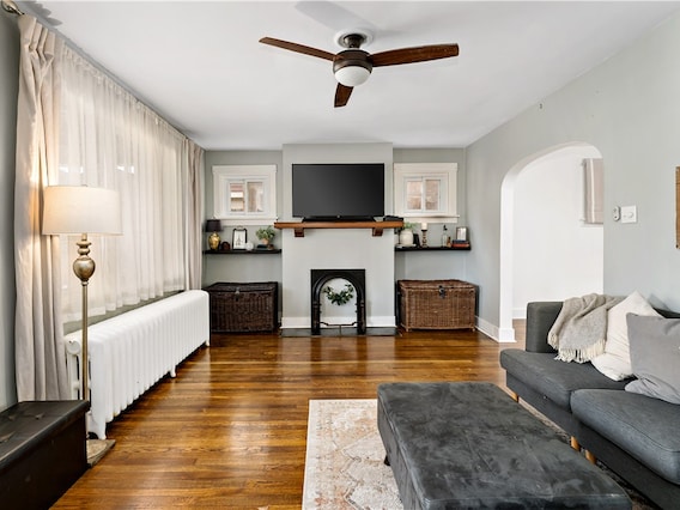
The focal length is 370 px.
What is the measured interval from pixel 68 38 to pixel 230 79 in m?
1.10

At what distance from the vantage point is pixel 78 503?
5.86ft

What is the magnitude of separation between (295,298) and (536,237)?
3899 millimetres

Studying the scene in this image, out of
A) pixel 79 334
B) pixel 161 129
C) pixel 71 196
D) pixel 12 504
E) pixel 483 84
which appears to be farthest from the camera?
pixel 161 129

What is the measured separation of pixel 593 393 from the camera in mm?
1940

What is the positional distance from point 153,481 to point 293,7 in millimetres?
2756

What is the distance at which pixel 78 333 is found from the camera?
2.45 metres

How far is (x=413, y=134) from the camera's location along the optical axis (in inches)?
190

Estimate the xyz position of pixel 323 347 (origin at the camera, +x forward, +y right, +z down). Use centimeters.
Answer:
(439, -20, 111)

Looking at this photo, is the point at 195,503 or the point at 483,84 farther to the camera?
the point at 483,84

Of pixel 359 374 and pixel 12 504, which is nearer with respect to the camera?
pixel 12 504

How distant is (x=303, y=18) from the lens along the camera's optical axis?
226 cm

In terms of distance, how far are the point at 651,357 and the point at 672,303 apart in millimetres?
683

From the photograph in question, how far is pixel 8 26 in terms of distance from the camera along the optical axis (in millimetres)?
2053

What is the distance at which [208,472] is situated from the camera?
6.65ft

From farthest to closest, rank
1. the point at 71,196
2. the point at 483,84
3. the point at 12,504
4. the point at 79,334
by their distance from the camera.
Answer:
the point at 483,84, the point at 79,334, the point at 71,196, the point at 12,504

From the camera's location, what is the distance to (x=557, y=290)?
5915 millimetres

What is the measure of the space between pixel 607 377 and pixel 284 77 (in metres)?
3.10

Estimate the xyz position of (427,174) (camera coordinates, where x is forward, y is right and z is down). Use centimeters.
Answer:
(561, 133, -123)

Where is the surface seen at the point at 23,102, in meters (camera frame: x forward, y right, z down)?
(2.04, -1.78, -0.86)

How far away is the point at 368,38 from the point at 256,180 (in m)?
3.48

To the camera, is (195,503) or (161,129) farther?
(161,129)

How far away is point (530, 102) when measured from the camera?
3.71 metres
